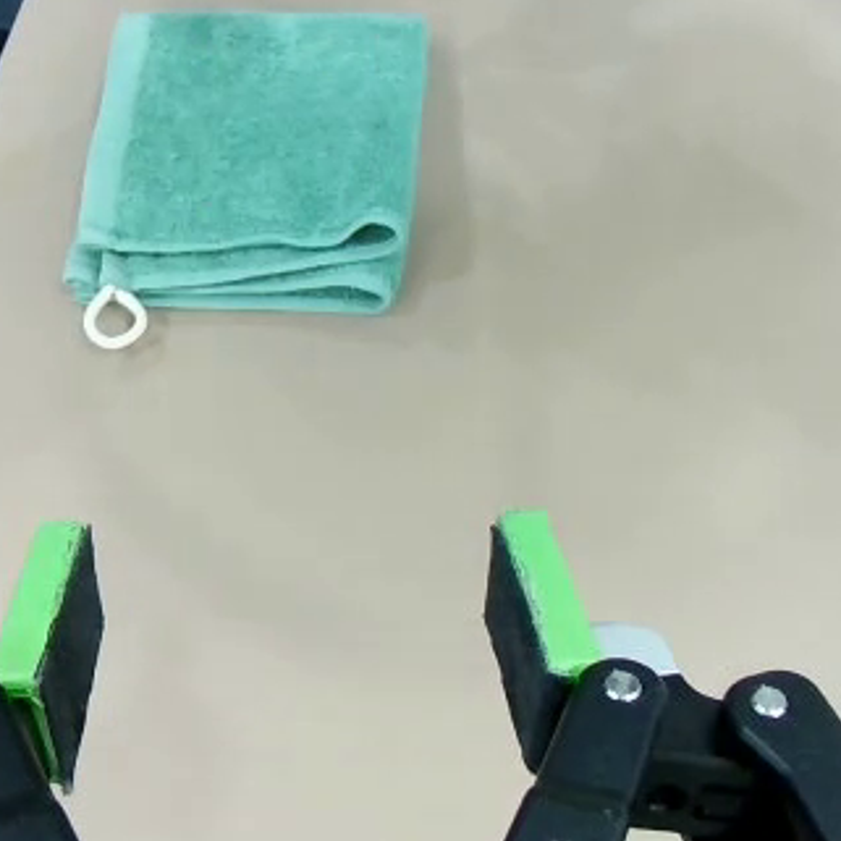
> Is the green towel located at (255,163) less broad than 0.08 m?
Nope
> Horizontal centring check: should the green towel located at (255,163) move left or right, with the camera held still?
right
